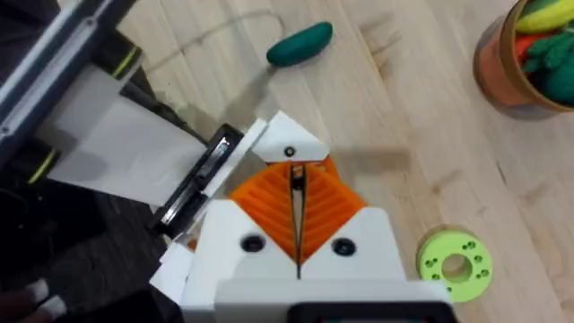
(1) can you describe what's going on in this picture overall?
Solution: it's a view down onto a light wood surface, with a white and orange gripper in the foreground. a dark green oblong object, a bright lime green ring with small holes, and a brownish-orange pot with colourful things in it are spread around. on the left there's some dark and metallic equipment, and a bit of a hand shows in the bottom left corner.
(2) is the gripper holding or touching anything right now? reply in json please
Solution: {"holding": null, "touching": null}
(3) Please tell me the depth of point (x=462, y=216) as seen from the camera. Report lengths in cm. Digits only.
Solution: 39.7
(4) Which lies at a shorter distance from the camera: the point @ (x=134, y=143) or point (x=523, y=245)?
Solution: point @ (x=134, y=143)
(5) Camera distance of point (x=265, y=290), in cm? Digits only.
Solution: 7.6
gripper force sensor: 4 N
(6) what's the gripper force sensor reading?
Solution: the gripper force sensor reads 4 N.
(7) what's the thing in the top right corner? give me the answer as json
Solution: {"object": "brownish-orange pot with yellow, red and green items in it"}
